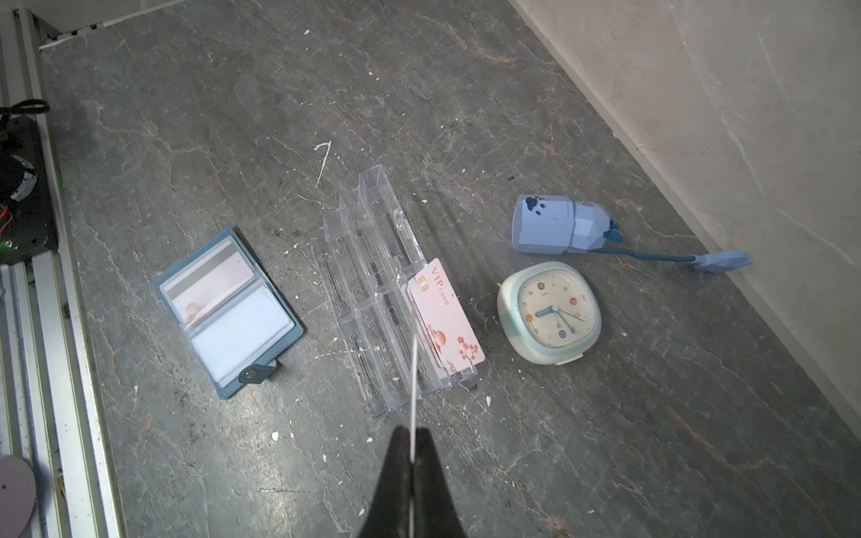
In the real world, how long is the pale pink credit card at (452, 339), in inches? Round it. approx. 3 inches
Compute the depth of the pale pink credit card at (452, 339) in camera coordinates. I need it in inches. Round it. approx. 10 inches
